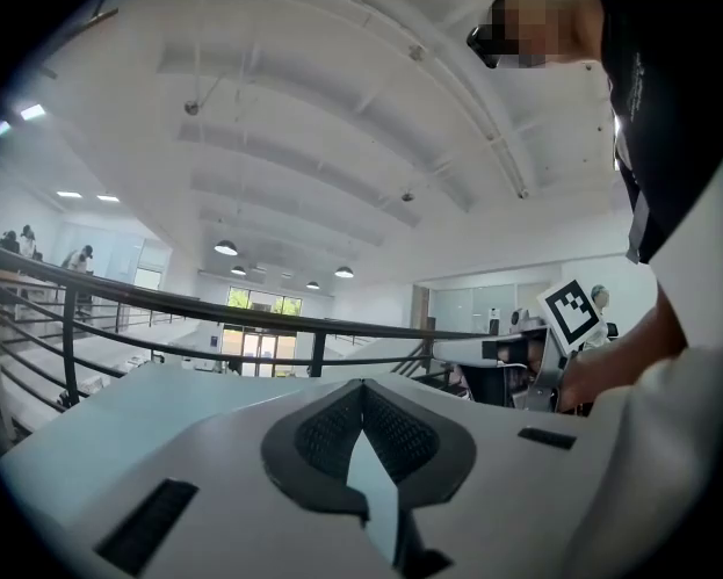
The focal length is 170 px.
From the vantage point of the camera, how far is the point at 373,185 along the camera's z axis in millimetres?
3474

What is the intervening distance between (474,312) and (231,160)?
281.44 inches

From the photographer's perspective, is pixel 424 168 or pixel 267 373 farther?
pixel 267 373

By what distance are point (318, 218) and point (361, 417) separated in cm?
507.7

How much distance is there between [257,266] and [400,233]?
17.408 feet

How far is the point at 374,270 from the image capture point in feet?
19.065

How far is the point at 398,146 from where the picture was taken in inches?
91.67

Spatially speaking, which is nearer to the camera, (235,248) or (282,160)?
(282,160)

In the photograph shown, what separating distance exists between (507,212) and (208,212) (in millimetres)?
7385

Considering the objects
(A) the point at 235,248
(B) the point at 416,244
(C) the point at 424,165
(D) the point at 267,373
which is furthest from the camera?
(D) the point at 267,373

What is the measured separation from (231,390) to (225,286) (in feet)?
23.749

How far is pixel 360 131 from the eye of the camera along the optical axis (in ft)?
6.768

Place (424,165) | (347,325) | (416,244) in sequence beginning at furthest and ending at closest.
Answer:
(416,244)
(424,165)
(347,325)

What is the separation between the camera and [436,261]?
3.942 m

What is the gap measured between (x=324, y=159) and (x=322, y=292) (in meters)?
5.649

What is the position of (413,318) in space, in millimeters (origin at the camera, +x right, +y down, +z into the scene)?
(1540, 855, 5013)

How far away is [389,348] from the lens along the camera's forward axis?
10.315ft

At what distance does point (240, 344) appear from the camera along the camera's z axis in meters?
6.220

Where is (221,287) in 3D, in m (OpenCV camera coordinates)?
(-5.428, -0.110, 5.714)

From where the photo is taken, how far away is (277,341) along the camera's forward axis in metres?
7.453

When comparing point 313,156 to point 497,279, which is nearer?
point 313,156

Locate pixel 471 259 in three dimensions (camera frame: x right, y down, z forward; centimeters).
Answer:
(225.1, -62.3, 323.0)

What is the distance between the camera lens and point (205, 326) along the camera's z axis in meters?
5.290
